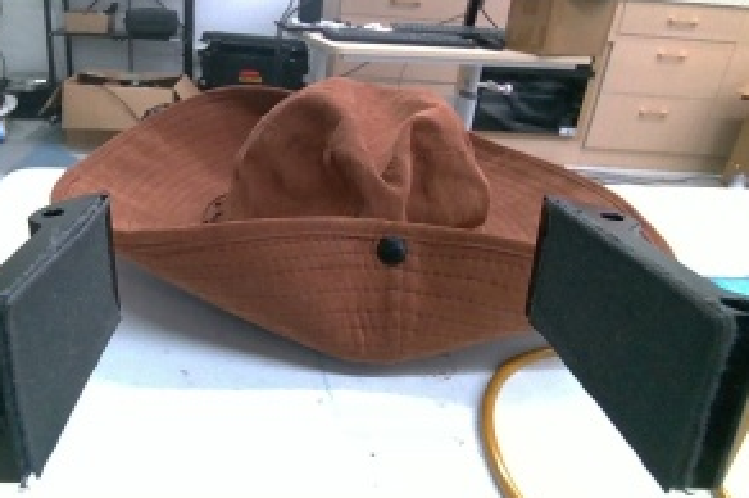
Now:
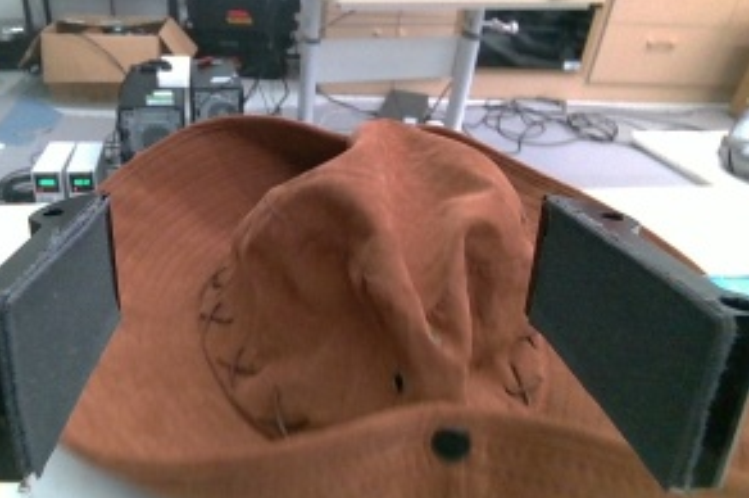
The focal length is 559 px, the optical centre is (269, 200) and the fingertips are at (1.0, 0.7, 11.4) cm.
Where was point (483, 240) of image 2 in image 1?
[427, 134]
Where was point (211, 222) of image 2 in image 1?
[217, 171]
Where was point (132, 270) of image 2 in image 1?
[147, 194]
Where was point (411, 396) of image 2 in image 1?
[363, 216]
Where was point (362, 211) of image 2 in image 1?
[333, 107]
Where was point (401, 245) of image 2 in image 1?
[362, 132]
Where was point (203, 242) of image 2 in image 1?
[209, 183]
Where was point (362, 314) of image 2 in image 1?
[332, 184]
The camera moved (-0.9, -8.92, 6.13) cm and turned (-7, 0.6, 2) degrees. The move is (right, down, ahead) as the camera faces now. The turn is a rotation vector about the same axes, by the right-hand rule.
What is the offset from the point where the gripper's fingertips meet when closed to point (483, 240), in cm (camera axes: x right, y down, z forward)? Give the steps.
Match in image 1: (427, 134)
Lens distortion: small
Corrected for the turn = (427, 134) rotated by (7, -0.6, -2) degrees = (421, 58)
Parallax in y = 58 - 240 = -182 px
Pixels from centre = 58 - 200 = -142 px
Depth = (focal length * move down - pixels from centre * move ahead) / parallax = (559 * (-8.92) - (-142) * 6.13) / (-182) = (-4986.28 - (-870.46)) / (-182) = -4115.82 / (-182) = 22.6 cm
Right of the camera = (x - centre x) * depth / focal length = (483 - 269) * 22.6 / 559 = 8.7 cm
Down from the camera = (y - centre y) * depth / focal length = (240 - 200) * 22.6 / 559 = 1.6 cm
Offset = (right, down, depth) - fingertips = (8.7, 1.6, 22.6) - (1.0, 0.7, 11.4) = (7.7, 0.9, 11.2) cm
If I closed now, would that point be between the fingertips? no
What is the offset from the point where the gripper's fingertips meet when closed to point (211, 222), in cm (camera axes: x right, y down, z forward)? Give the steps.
Match in image 1: (217, 171)
Lens distortion: small
Corrected for the turn = (217, 171) rotated by (7, -0.6, -2) degrees = (208, 104)
Parallax in y = 104 - 222 = -118 px
Pixels from centre = 104 - 200 = -96 px
Depth = (focal length * move down - pixels from centre * move ahead) / parallax = (559 * (-8.92) - (-96) * 6.13) / (-118) = (-4986.28 - (-588.48)) / (-118) = -4397.8 / (-118) = 37.3 cm
Right of the camera = (x - centre x) * depth / focal length = (211 - 269) * 37.3 / 559 = -3.9 cm
Down from the camera = (y - centre y) * depth / focal length = (222 - 200) * 37.3 / 559 = 1.5 cm
Offset = (right, down, depth) - fingertips = (-3.9, 1.5, 37.3) - (1.0, 0.7, 11.4) = (-4.9, 0.8, 25.9) cm
If I closed now, would that point be between the fingertips? no
